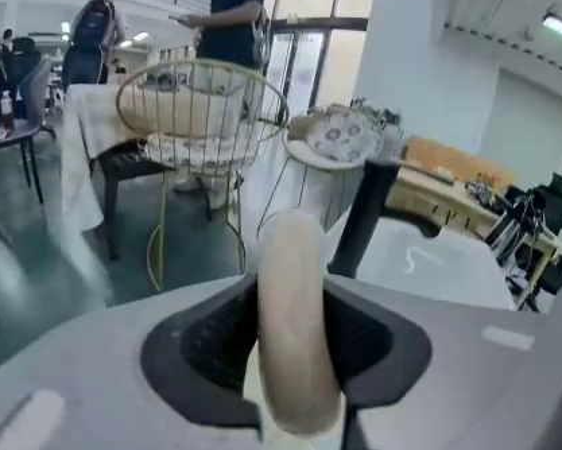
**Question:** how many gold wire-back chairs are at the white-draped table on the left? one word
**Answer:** One

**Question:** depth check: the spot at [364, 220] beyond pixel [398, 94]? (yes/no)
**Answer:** No

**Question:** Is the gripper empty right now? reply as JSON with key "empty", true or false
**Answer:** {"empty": false}

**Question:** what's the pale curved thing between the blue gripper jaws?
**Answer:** The jaws are black, not blue; can't tell what the pale thing is.

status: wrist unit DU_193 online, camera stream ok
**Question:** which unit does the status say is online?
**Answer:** The unit online is DU_193.

